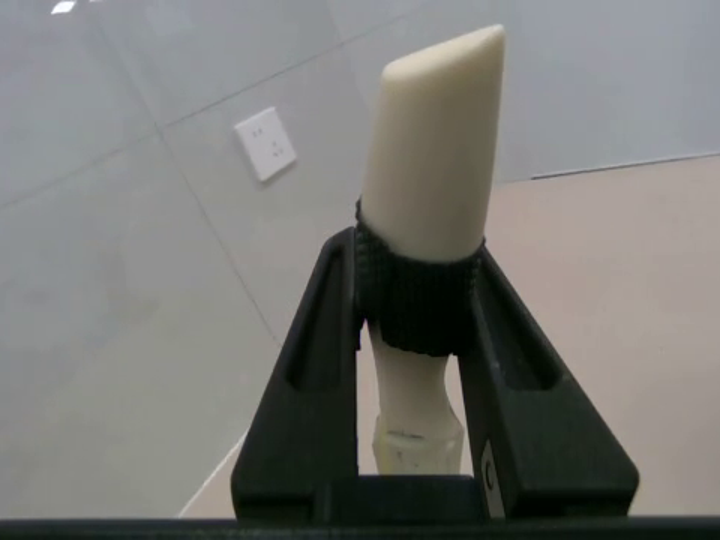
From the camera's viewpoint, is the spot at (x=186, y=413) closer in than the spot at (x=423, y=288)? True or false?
false
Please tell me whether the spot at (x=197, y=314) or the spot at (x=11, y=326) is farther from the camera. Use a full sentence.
When the spot at (x=197, y=314) and the spot at (x=11, y=326) are compared by camera distance, the farther is the spot at (x=197, y=314).
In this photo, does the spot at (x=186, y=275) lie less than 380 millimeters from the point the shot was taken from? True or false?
false
